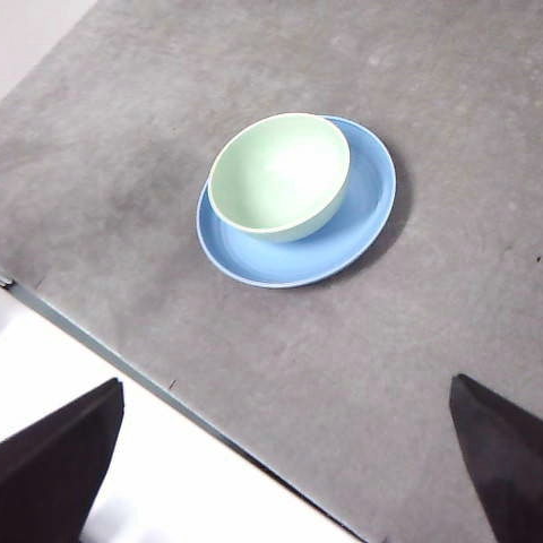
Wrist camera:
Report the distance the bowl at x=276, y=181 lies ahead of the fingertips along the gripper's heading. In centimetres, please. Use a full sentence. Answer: To be level with the bowl at x=276, y=181, the gripper must still advance 41.3 centimetres.
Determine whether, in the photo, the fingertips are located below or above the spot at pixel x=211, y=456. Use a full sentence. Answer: The fingertips appear above the spot at pixel x=211, y=456 in the photo.
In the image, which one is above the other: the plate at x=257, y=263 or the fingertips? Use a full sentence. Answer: The plate at x=257, y=263 appears above the fingertips in the image.
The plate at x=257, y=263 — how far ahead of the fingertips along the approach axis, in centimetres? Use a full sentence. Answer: The fingertips would draw even with the plate at x=257, y=263 after a forward move of 35.1 centimetres.
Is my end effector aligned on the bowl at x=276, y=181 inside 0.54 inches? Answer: No.
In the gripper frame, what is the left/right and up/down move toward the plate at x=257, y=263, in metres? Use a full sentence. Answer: To center the plate at x=257, y=263 on the tool axis, the gripper moves 0.029 metres to the left and 0.098 metres down.
